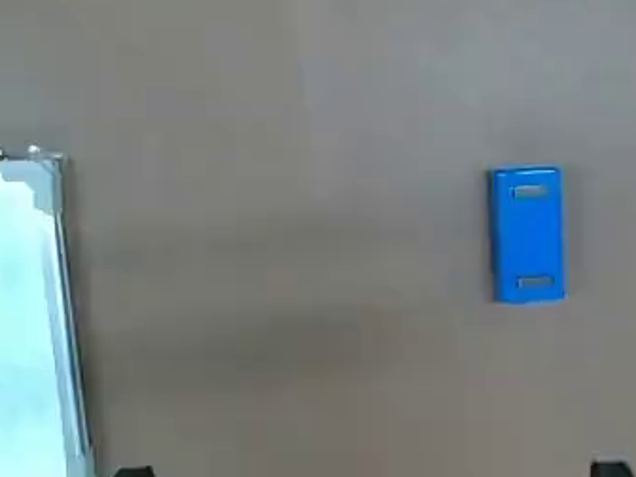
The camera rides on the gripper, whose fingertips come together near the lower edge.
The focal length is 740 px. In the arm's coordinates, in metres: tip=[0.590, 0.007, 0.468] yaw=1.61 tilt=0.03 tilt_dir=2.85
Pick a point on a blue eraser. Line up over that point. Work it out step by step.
Blue eraser: at (525, 194)
Where the gripper would land: (407, 230)
Gap right in the picture ~ 0.093 m
Gap up in the picture ~ 0.031 m
Picture right, in the arm's axes = (cos(yaw), sin(yaw)) = (cos(1.61), sin(1.61)) = (-0.039, 0.999)
Picture up, in the arm's axes = (-sin(yaw), cos(yaw)) = (-0.999, -0.039)
Move = gap right * picture right + gap up * picture up = 0.093 * (-0.039, 0.999) + 0.031 * (-0.999, -0.039) = (-0.035, 0.092) m
Target = tip + move = (0.590, 0.007) + (-0.035, 0.092) = (0.555, 0.099) m
Length of the move = sqrt((-0.035)**2 + 0.092**2) = 0.098 m
Lined up before moving (within 0.02 m)? 0.098 >= 0.02, so no
